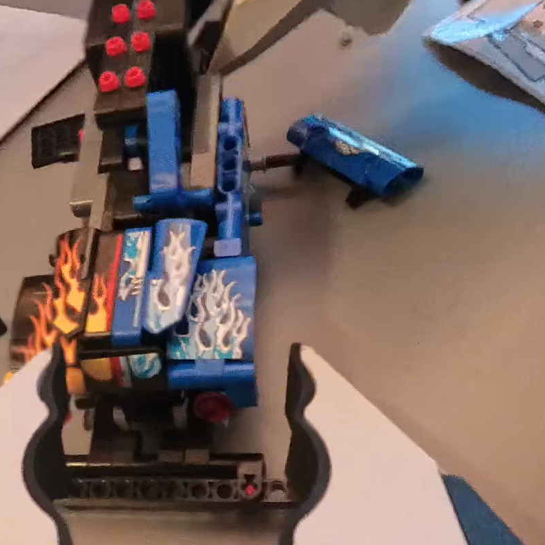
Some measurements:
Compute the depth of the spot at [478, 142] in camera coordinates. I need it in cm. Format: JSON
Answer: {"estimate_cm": 27.6}
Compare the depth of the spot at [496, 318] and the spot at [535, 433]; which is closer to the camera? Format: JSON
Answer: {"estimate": "spot at [535, 433]"}
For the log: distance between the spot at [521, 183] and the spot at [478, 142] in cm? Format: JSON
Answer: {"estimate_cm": 3.0}
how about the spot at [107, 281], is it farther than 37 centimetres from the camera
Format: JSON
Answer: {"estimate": false}
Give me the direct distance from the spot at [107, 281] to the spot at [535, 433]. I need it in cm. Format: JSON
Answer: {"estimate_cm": 14.0}
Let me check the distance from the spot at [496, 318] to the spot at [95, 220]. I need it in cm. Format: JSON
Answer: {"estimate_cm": 14.3}
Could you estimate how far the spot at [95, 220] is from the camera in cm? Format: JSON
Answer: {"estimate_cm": 16.9}
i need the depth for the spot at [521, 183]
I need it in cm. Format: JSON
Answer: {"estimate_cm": 25.7}
